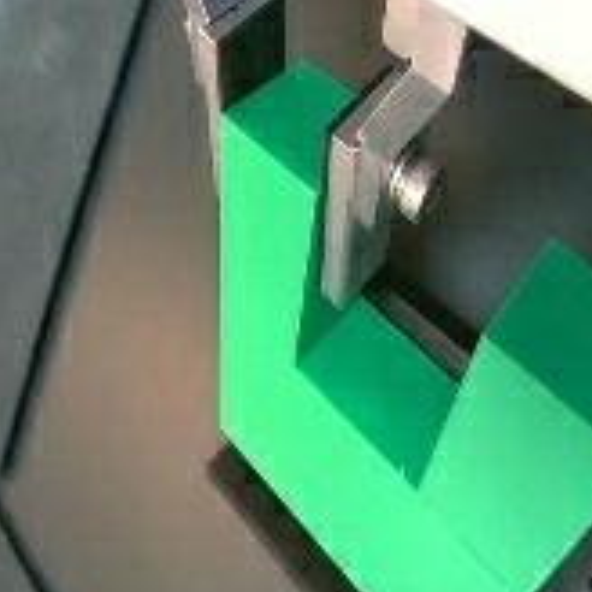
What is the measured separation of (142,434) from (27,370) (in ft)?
0.301

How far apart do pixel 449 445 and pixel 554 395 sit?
0.028 m

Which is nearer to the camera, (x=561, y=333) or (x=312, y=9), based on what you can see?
(x=561, y=333)

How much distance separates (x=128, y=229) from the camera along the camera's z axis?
0.972 ft

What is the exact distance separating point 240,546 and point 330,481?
0.350ft

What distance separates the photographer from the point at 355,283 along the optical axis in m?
0.137

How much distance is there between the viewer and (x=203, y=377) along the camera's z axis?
267 millimetres

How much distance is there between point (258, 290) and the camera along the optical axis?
0.153m

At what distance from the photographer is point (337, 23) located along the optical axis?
238 mm

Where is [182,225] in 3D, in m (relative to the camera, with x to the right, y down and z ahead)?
(-0.056, -0.026, 0.277)

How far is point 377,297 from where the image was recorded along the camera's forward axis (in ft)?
0.568

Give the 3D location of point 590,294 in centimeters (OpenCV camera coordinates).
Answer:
(5.8, 0.0, 11.5)

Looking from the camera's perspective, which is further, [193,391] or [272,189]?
[193,391]

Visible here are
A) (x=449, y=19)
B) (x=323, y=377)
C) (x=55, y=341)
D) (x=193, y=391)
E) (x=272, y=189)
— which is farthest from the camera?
(x=55, y=341)

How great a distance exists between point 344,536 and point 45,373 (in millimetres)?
230

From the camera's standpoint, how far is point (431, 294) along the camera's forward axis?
209 mm

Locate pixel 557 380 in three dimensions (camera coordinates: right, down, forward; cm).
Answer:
(4.6, 1.1, 10.2)

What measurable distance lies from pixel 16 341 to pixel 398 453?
25.7cm

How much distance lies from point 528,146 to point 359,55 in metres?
0.072

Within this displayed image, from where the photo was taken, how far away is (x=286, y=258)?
13.9 centimetres

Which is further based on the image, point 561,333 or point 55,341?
point 55,341

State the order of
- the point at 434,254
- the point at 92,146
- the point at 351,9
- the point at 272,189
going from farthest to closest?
the point at 92,146
the point at 351,9
the point at 434,254
the point at 272,189

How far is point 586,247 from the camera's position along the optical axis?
189mm
